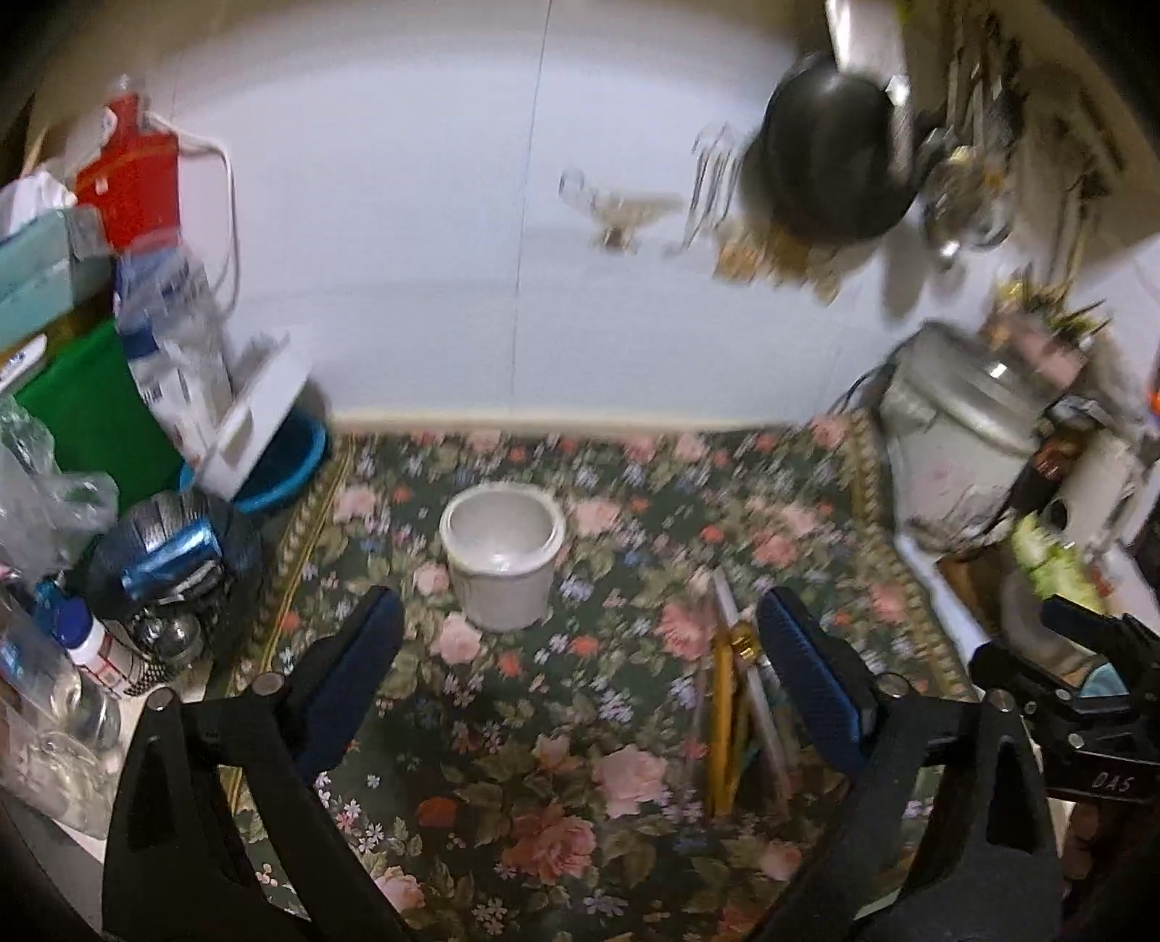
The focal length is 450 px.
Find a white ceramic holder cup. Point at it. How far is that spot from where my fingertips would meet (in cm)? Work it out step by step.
Where the fingertips would meet: at (580, 583), depth ≈ 13.1 cm
White ceramic holder cup: at (501, 535), depth ≈ 35.1 cm
Forward = object depth - fingertip depth = 35.1 - 13.1 = 22.0 cm
Right of the fingertips ≈ -6.4 cm
Down from the fingertips ≈ 1.9 cm
Straight-line distance = √(forward² + right² + down²) = √(22.0² + (-6.4)² + 1.9²) = 23.0 cm
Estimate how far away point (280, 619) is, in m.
0.311
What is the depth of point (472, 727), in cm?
27.8
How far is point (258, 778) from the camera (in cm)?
4.2
